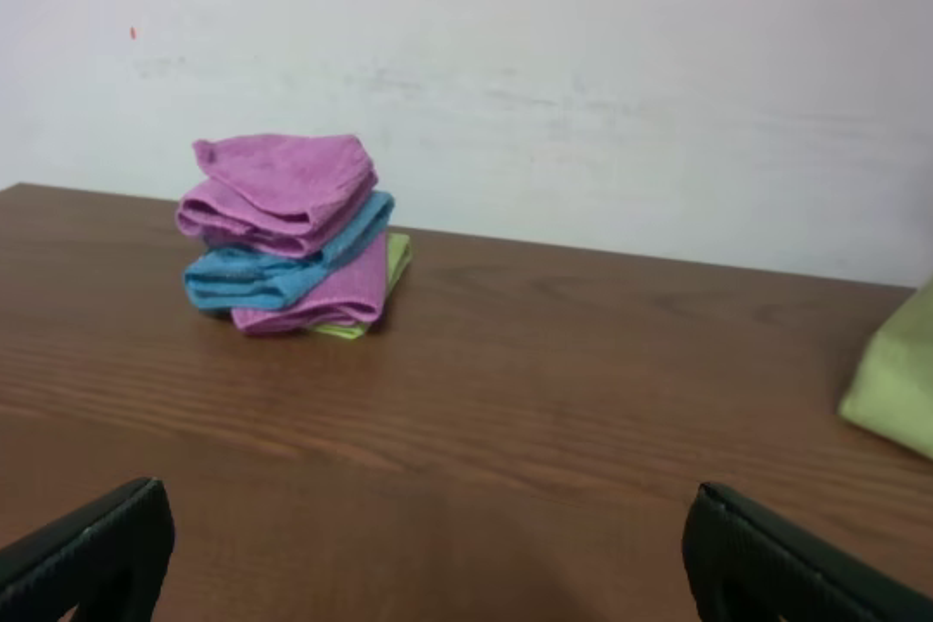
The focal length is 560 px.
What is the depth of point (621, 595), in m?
0.27
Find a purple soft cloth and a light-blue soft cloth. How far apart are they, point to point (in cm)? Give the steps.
Purple soft cloth: pixel (344, 301), depth: about 40.8 cm
Light-blue soft cloth: pixel (241, 277), depth: about 40.5 cm
Offset across the image: about 7.7 cm
Depth offset = 40.8 - 40.5 = 0.3 cm
Total distance = sqrt(offset across the image^2 + depth offset^2) = sqrt(7.7^2 + 0.3^2) = 7.7 cm
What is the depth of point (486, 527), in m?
0.29
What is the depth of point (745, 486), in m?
0.33
